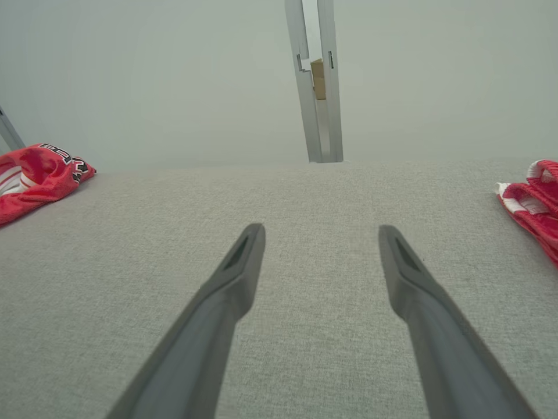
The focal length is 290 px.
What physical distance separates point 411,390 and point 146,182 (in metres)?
0.48

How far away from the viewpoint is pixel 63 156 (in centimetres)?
50.8

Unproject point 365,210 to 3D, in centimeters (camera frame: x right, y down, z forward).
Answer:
(9.6, 0.1, 30.8)

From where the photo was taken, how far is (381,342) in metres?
0.19

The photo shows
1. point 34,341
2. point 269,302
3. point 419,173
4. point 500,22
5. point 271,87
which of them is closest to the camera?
point 269,302

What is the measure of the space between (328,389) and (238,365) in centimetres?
6.3

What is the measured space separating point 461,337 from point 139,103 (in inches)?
36.63

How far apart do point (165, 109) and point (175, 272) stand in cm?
65.8

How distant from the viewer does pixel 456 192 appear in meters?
0.31

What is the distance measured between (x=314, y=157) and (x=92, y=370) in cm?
65.8

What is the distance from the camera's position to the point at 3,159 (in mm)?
501

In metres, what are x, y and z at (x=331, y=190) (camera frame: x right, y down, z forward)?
(0.066, -0.025, 0.360)

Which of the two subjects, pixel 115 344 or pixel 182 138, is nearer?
pixel 115 344

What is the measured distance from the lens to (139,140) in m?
0.89

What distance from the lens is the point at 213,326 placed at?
70 mm

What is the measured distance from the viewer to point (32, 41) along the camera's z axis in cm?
79.9

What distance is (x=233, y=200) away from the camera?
1.248 ft

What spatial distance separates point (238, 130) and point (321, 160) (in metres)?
0.24

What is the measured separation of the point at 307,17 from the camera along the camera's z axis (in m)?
0.60

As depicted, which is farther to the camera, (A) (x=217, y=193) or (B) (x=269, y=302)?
(A) (x=217, y=193)

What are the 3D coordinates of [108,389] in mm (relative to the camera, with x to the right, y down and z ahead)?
(-117, 124, 206)

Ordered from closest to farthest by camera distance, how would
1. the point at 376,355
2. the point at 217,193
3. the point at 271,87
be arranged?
the point at 376,355 → the point at 217,193 → the point at 271,87

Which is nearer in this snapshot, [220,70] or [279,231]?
[279,231]
